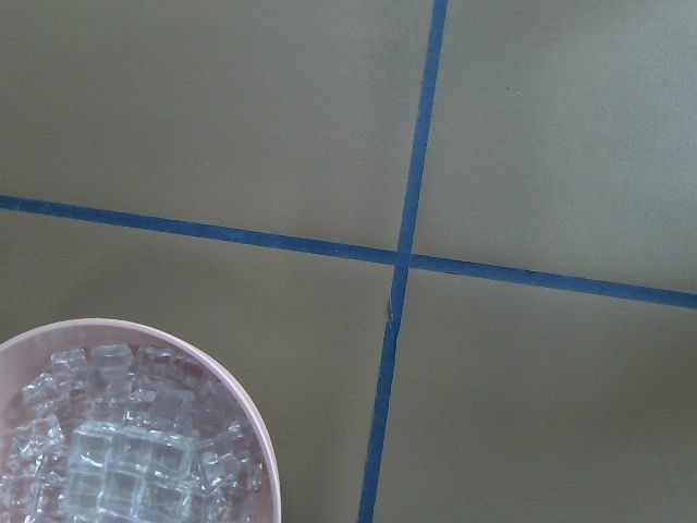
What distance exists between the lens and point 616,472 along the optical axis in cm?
33.7

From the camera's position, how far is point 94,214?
1.230ft

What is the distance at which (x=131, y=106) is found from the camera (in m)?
0.38

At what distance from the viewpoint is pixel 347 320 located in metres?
0.36

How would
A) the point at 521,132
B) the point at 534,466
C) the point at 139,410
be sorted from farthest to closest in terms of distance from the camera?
1. the point at 521,132
2. the point at 534,466
3. the point at 139,410

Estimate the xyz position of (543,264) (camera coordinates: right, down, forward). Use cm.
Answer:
(13.6, 0.3, 35.4)

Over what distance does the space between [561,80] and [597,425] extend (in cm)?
24.5

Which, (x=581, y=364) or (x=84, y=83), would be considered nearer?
(x=581, y=364)

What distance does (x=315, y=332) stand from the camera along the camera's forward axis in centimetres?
35.7

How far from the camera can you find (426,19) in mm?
377

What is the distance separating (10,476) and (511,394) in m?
0.33

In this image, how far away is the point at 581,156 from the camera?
0.36 metres

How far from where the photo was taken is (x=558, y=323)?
34.9 centimetres

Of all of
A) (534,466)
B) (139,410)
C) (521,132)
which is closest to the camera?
(139,410)

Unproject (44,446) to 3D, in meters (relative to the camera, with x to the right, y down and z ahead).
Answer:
(-0.188, 0.115, 0.308)

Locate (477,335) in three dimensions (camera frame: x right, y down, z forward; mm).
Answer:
(89, 52, 351)

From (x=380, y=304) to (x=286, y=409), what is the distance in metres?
0.10

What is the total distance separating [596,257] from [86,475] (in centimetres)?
35.7

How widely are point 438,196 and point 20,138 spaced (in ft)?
1.05

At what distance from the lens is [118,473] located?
295mm

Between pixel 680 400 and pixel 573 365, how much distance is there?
7.4 cm

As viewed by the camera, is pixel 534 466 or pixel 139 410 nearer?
pixel 139 410

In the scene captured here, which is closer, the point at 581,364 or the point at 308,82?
the point at 581,364
